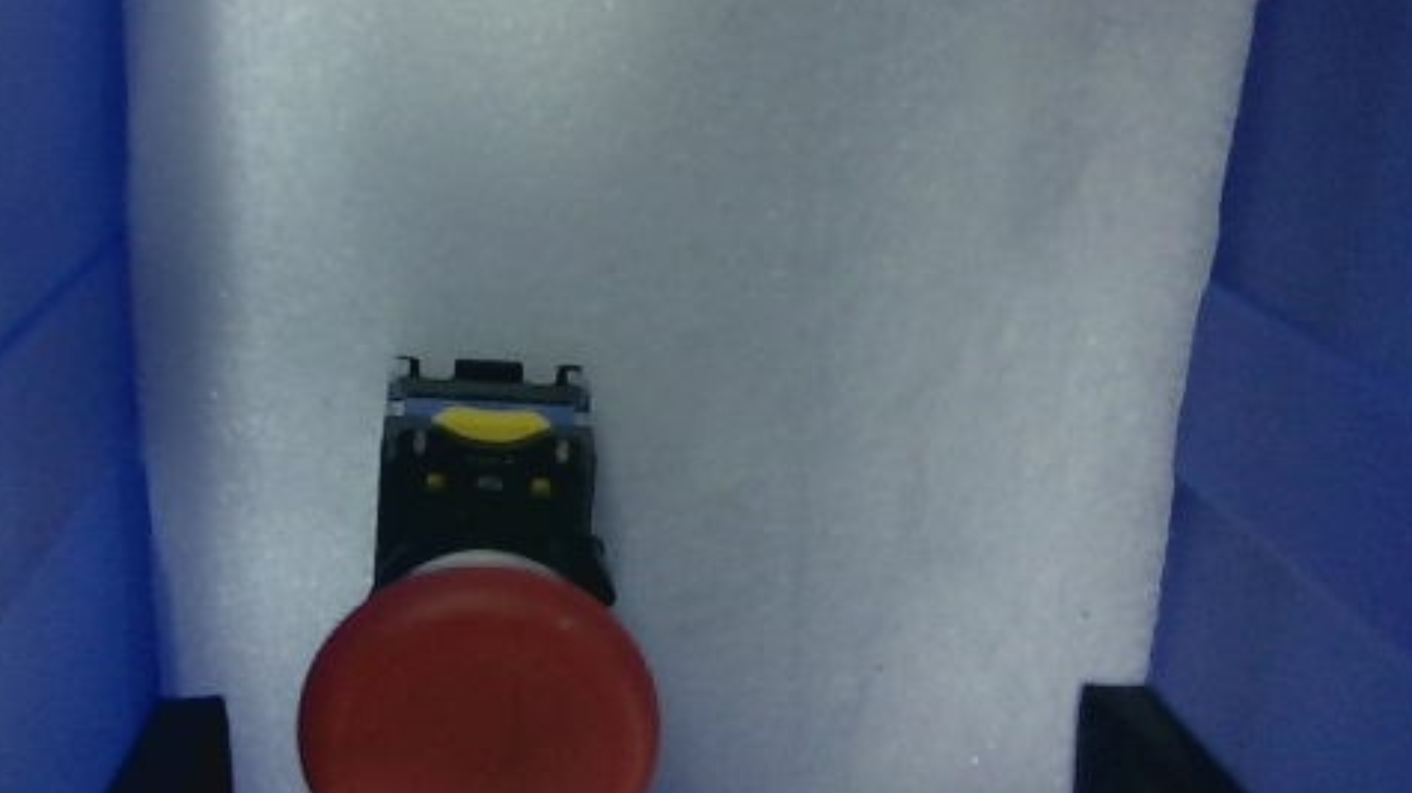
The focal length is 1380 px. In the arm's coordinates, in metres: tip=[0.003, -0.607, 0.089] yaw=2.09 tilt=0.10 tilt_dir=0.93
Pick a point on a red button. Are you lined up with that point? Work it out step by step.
Red button: at (477, 732)
Where the gripper would land: (641, 725)
Offset right in the image ≈ -0.019 m
Offset up in the image ≈ 0.009 m
Image right, in the arm's axes = (cos(yaw), sin(yaw)) = (cos(2.09), sin(2.09)) = (-0.496, 0.868)
Image up, in the arm's axes = (-sin(yaw), cos(yaw)) = (-0.868, -0.496)
Move = offset right * image right + offset up * image up = -0.019 * (-0.496, 0.868) + 0.009 * (-0.868, -0.496) = (0.002, -0.021) m
Goal = tip + move = (0.003, -0.607) + (0.002, -0.021) = (0.005, -0.628) m
Distance to move = sqrt(0.002^2 + (-0.021)^2) = 0.021 m
Lined up (within 0.02 m)? 0.021 >= 0.02, so no
